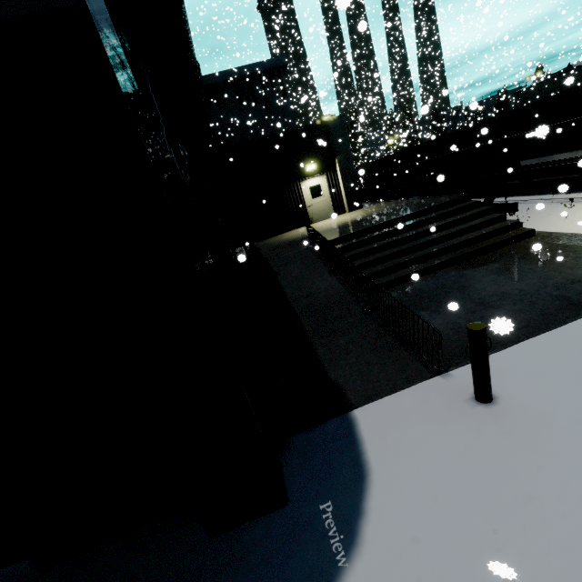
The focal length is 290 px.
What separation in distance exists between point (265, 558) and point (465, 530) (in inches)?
77.6

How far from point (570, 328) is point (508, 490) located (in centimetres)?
342

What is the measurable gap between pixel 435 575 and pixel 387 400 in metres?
2.17

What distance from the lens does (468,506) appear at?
114 inches

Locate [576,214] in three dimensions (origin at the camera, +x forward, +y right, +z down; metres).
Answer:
(10.48, 10.26, -2.77)

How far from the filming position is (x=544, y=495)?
9.20 feet

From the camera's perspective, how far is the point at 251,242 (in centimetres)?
1656

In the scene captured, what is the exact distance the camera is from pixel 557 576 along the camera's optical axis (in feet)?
7.54

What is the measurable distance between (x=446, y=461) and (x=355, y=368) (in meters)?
2.14

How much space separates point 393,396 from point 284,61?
3323cm

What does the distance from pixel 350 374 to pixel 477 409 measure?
1977mm

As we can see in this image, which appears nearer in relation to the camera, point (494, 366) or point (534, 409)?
point (534, 409)

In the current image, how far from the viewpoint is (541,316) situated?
5.49 meters

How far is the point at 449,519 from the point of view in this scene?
2.84m

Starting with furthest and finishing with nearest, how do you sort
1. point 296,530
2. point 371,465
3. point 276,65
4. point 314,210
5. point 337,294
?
point 276,65
point 314,210
point 337,294
point 371,465
point 296,530

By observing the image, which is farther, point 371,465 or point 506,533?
point 371,465

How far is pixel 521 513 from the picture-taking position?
2734mm

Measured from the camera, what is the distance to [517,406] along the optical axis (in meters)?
3.78

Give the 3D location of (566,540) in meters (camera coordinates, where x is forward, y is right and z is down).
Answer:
(2.47, 2.34, 2.12)

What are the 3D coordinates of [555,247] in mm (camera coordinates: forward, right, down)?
(8109, 7362, -1204)

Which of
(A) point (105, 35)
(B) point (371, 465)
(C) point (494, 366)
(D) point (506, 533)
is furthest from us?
(C) point (494, 366)

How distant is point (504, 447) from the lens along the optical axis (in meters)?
3.33

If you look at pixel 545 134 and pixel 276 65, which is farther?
pixel 276 65
